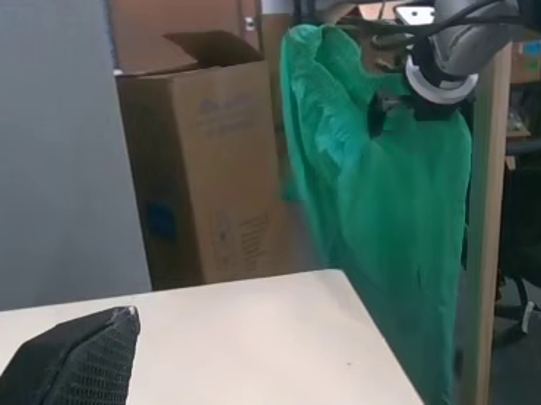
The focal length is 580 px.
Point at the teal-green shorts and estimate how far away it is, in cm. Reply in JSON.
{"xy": [385, 211], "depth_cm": 63.5}
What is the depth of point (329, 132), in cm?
59.9
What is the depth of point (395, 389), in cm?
38.8
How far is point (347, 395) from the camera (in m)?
0.386
